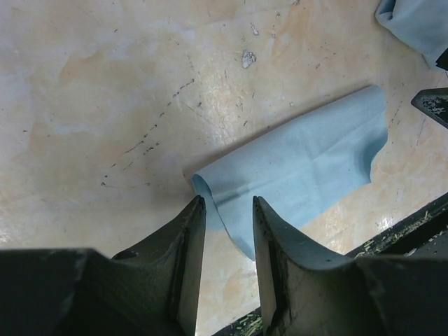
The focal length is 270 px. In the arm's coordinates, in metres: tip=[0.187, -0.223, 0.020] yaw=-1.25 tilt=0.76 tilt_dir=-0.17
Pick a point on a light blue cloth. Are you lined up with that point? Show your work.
Light blue cloth: pixel (304, 166)
Where the gripper would land, going straight down: (224, 199)
Error right in the image ≈ 0.056 m
Error up in the image ≈ 0.014 m
Image right, in the arm's axes = (cos(yaw), sin(yaw)) = (cos(-1.25), sin(-1.25)) = (0.315, -0.949)
Image up, in the arm's axes = (-sin(yaw), cos(yaw)) = (0.949, 0.315)
Move = error right · image right + error up · image up = 0.056 · (0.315, -0.949) + 0.014 · (0.949, 0.315) = (0.031, -0.049) m
New position = tip + move = (0.187, -0.223) + (0.031, -0.049) = (0.218, -0.272) m
Length of the move = √(0.031² + (-0.049)²) = 0.058 m
Lined up (within 0.02 m)? 0.058 ≥ 0.02, so no
